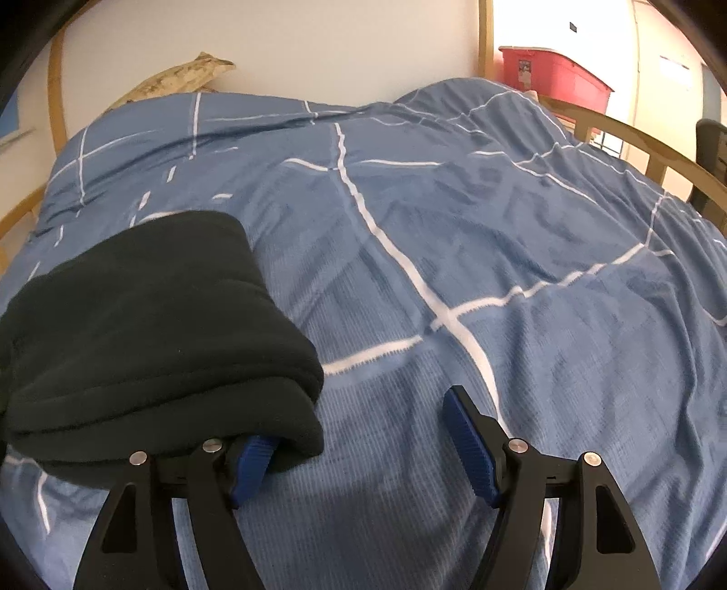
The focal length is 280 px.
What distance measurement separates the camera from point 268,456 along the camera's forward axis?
88mm

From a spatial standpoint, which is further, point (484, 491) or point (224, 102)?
point (224, 102)

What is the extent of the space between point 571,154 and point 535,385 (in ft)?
2.018

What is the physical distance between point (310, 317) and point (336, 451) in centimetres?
8.6

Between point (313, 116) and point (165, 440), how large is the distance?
82.6 centimetres

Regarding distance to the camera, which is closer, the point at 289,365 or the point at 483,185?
the point at 289,365

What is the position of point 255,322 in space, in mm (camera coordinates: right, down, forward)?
(-44, 4, 104)

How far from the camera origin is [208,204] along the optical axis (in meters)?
0.272

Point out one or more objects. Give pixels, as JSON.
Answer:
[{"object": "red plastic bin", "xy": [555, 77]}]

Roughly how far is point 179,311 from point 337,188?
0.250 m

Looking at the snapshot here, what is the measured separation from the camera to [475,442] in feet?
0.258

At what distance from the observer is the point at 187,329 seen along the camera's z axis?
0.298 feet

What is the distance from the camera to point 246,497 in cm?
6.4

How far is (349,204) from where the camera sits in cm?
27.5

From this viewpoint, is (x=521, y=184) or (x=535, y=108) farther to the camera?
(x=535, y=108)

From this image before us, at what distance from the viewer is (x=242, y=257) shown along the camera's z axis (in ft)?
0.475

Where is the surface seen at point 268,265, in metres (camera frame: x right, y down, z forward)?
(-0.078, -0.037, 0.209)

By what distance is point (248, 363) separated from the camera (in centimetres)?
9.2
